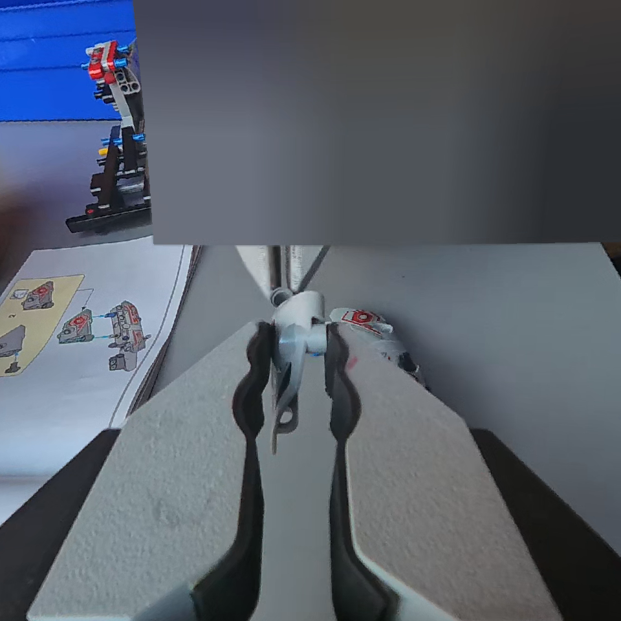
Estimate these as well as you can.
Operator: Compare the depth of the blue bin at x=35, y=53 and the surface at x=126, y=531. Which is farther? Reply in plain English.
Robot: From the camera's viewpoint, the farther of the blue bin at x=35, y=53 and the surface at x=126, y=531 is the blue bin at x=35, y=53.
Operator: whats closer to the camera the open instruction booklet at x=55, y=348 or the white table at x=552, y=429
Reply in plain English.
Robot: In the comparison between the open instruction booklet at x=55, y=348 and the white table at x=552, y=429, the closer to the camera is the white table.
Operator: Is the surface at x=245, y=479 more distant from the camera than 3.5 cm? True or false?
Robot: true
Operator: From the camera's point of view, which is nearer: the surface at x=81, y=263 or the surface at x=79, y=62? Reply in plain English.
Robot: Of the surface at x=79, y=62 and the surface at x=81, y=263, the one nearer the lens is the surface at x=81, y=263.
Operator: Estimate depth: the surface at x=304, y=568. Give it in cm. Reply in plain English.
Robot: The depth of the surface at x=304, y=568 is 17.6 cm.
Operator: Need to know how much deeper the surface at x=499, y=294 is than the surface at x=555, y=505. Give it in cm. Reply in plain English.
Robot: The depth of the surface at x=499, y=294 exceeds that of the surface at x=555, y=505 by 20.0 cm.
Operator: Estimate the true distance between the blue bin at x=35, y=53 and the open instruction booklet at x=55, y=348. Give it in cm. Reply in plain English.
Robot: The 3D distance between the blue bin at x=35, y=53 and the open instruction booklet at x=55, y=348 comes to 37.3 cm.
